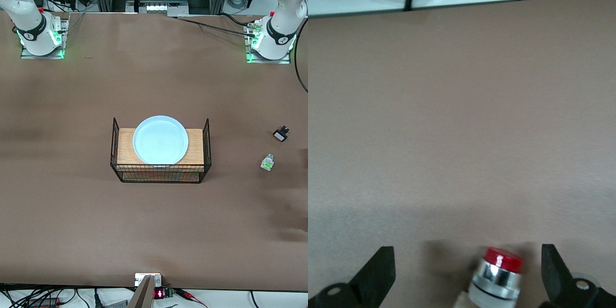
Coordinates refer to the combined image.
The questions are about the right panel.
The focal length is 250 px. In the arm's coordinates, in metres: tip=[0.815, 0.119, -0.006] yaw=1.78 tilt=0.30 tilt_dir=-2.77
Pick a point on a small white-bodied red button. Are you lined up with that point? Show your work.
Small white-bodied red button: at (496, 278)
Spot straight below the gripper: (469, 250)
Offset right in the picture ≈ 0.019 m
Offset up in the picture ≈ -0.013 m
Picture right, in the arm's axes = (cos(yaw), sin(yaw)) = (cos(1.78), sin(1.78)) = (-0.208, 0.978)
Picture up, in the arm's axes = (-sin(yaw), cos(yaw)) = (-0.978, -0.208)
Move = offset right × picture right + offset up × picture up = 0.019 × (-0.208, 0.978) + (-0.013) × (-0.978, -0.208) = (0.009, 0.021) m
Goal = tip + move = (0.815, 0.119) + (0.009, 0.021) = (0.824, 0.140) m
Length of the move = √(0.009² + 0.021²) = 0.023 m
Lined up (within 0.02 m)? 0.023 ≥ 0.02, so no
